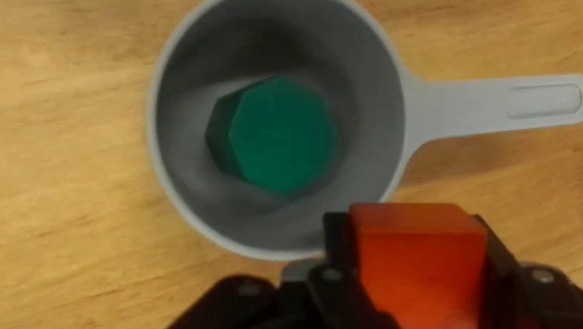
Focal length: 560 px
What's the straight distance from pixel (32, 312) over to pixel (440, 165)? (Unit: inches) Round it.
7 in
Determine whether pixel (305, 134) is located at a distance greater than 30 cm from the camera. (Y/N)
N
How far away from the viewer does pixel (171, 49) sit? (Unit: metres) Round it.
0.16 m
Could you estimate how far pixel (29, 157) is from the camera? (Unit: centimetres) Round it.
20 cm
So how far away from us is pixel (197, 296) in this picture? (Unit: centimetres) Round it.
23 cm
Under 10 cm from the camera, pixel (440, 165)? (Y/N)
N
